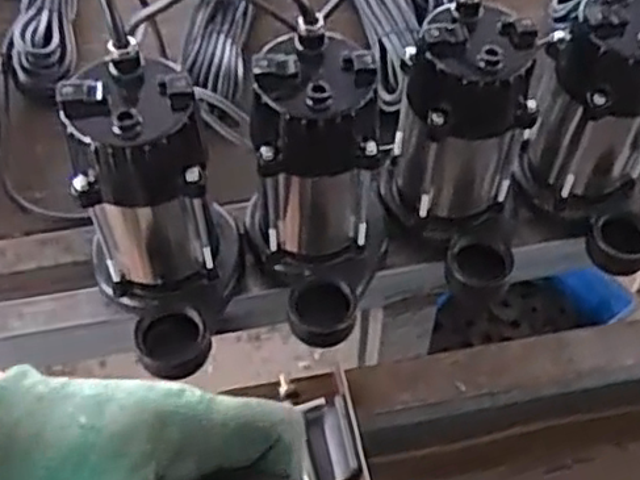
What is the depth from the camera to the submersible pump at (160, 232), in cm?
63.2
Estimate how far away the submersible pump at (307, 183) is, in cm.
62.4
